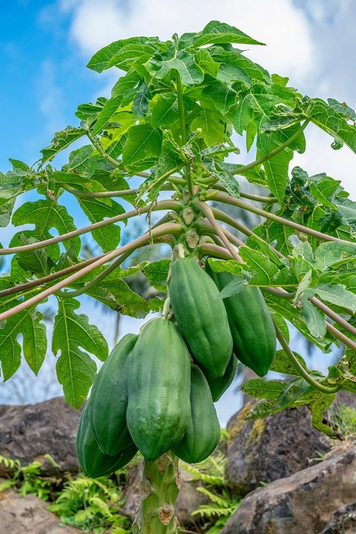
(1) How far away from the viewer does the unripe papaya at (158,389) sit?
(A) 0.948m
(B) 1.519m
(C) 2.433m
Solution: B
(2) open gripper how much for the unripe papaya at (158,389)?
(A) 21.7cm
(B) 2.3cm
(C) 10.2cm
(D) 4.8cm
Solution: C
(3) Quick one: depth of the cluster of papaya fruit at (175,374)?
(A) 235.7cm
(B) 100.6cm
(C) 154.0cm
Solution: C
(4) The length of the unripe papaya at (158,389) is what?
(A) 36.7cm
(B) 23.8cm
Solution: B
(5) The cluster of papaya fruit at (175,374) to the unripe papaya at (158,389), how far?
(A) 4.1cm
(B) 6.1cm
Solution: A
